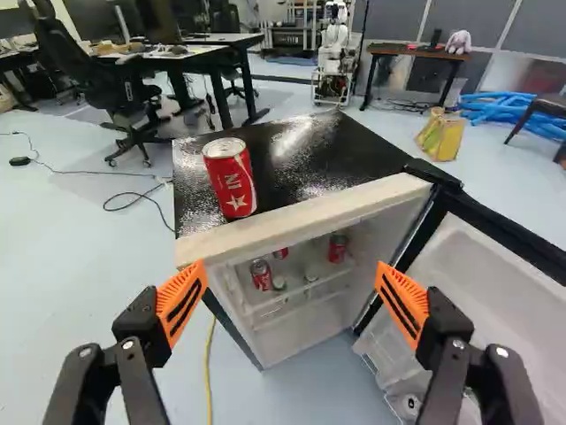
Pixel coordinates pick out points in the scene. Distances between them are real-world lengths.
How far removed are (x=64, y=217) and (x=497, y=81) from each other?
4569 mm

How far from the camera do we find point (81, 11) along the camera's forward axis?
5.514 ft

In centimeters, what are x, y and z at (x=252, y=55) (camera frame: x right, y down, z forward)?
(-97.4, -418.4, 523.4)

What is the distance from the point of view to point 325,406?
77.0 cm

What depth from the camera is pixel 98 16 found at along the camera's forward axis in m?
1.74

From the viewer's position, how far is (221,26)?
209.4cm

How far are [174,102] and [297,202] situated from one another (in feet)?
11.80

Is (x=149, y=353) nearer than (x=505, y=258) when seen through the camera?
Yes

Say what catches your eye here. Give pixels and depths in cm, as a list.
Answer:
- metal rack [291,37]: 476.5 cm
- fridge [309,155]: 45.8 cm
- red can [232,181]: 28.1 cm

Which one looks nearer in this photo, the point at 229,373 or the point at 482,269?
the point at 482,269

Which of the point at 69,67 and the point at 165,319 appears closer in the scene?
the point at 165,319

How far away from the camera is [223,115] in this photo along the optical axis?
203.7 cm

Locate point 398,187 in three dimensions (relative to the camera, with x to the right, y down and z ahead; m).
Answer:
(0.186, -0.061, 0.367)

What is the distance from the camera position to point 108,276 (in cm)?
113.9

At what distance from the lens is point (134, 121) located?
1785 millimetres

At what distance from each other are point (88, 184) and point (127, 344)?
2.31m

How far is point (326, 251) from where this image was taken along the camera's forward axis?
759mm

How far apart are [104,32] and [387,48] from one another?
2887 mm
